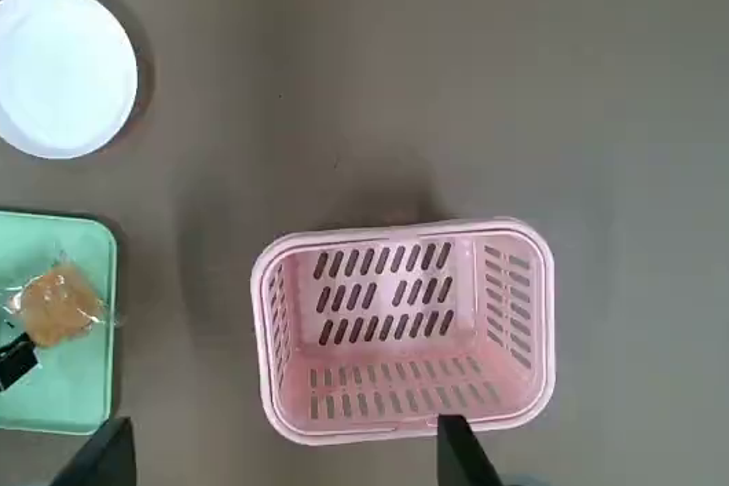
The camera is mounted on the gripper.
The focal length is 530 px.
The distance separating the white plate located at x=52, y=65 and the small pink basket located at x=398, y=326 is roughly 19.6 inches.
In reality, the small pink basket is 10.9 inches wide.
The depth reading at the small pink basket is 25.4 inches.
